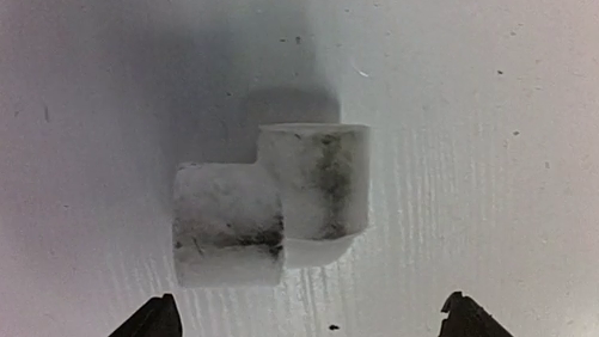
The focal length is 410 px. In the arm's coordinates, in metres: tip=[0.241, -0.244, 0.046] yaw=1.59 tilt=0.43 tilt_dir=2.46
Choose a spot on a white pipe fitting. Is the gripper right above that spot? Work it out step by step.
White pipe fitting: pixel (303, 191)
Going straight down, the gripper lands at: (277, 241)
Offset right in the picture ≈ 0.001 m
Offset up in the picture ≈ 0.029 m
Picture right, in the arm's axes = (cos(yaw), sin(yaw)) = (cos(1.59), sin(1.59)) = (-0.019, 1.000)
Picture up, in the arm's axes = (-sin(yaw), cos(yaw)) = (-1.000, -0.019)
Move = offset right * picture right + offset up * picture up = 0.001 * (-0.019, 1.000) + 0.029 * (-1.000, -0.019) = (-0.029, 0.000) m
New position = tip + move = (0.241, -0.244) + (-0.029, 0.000) = (0.212, -0.244) m
Distance to move = sqrt((-0.029)^2 + 0.000^2) = 0.029 m
Lined up (within 0.02 m)? 0.029 >= 0.02, so no
